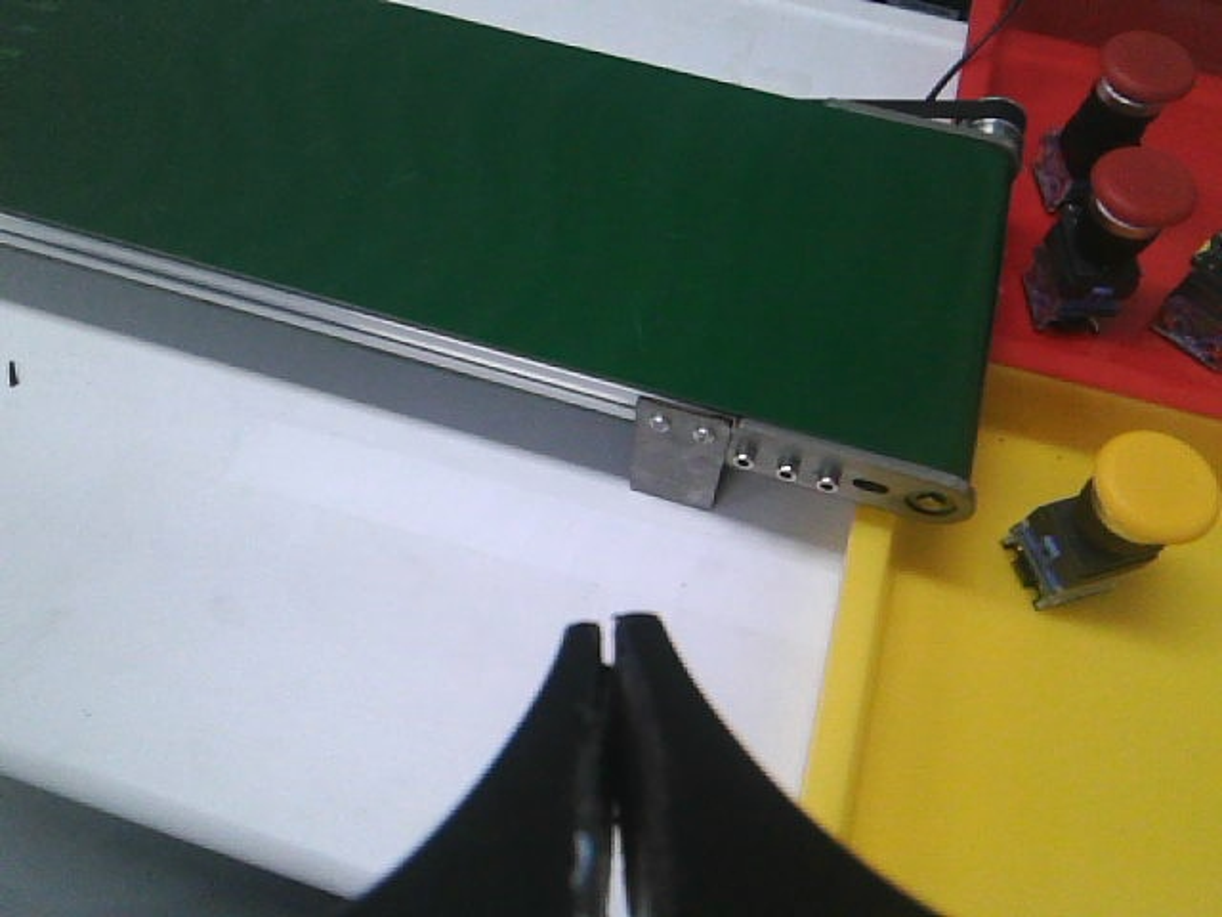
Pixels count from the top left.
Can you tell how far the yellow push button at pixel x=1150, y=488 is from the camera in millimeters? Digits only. 292
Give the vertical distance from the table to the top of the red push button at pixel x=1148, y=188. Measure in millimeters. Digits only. 81
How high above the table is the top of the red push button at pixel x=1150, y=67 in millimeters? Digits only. 79
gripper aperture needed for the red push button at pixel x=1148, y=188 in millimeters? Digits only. 36
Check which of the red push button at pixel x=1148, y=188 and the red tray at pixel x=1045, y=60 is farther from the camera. red tray
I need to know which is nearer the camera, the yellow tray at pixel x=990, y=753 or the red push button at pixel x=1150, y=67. yellow tray
